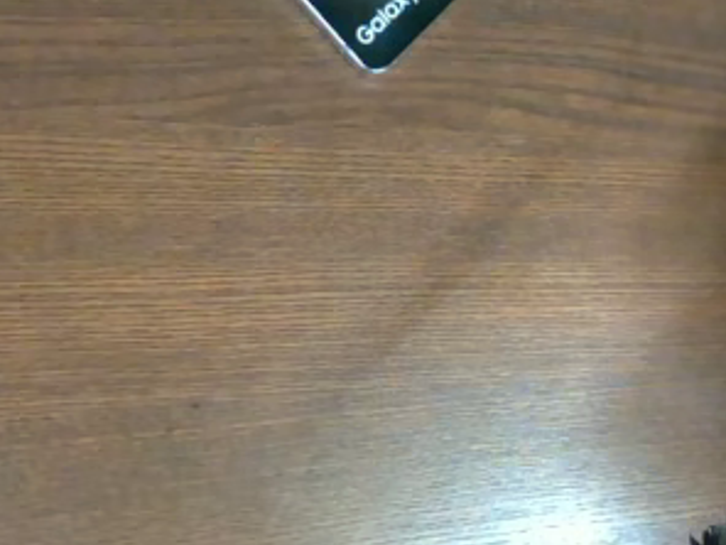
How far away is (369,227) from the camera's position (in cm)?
30.6

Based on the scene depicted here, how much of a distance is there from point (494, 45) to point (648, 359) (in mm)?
151

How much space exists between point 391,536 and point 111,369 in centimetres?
12.5

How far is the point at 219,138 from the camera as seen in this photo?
0.940 feet

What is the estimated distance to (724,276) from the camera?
0.37 m

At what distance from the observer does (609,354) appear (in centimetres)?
34.5

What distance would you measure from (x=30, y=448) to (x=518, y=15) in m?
0.25

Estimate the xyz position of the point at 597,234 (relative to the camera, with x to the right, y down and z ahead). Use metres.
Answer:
(0.099, -0.016, 0.343)

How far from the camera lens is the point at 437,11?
1.021 feet

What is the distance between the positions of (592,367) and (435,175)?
0.352ft

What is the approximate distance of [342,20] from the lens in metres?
0.30

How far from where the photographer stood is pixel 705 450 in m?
0.36

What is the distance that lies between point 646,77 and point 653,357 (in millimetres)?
122

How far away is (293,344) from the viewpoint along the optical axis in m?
0.30

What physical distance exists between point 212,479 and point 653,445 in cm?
19.4

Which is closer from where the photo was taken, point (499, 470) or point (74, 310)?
point (74, 310)

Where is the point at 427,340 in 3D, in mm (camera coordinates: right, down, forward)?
(25, 27, 315)

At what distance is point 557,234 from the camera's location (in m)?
0.34

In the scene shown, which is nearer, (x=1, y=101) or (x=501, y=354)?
(x=1, y=101)

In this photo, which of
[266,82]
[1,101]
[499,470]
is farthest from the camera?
[499,470]

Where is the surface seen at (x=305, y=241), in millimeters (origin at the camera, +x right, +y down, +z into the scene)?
(-22, -11, 297)

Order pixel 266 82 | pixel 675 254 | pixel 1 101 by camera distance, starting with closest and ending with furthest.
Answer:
pixel 1 101 < pixel 266 82 < pixel 675 254

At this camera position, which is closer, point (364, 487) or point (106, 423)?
point (106, 423)
